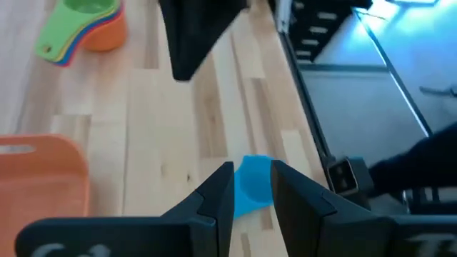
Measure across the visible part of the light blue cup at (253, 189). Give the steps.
Physical span ≈ 6.6 cm
Edge pixels: (253, 155), (253, 210)
Apparent span = 210 − 155 = 55 px
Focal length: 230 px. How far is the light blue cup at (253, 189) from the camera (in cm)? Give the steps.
Depth = focal length × physical span ÷ apparent span = 230 × 6.6 ÷ 55 = 27.6 cm
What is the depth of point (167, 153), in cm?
30.6
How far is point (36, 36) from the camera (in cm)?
34.6
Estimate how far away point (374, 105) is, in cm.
142.7
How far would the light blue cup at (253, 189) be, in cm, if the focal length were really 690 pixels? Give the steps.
Depth = focal length × physical span ÷ apparent span = 690 × 6.6 ÷ 55 = 82.8 cm
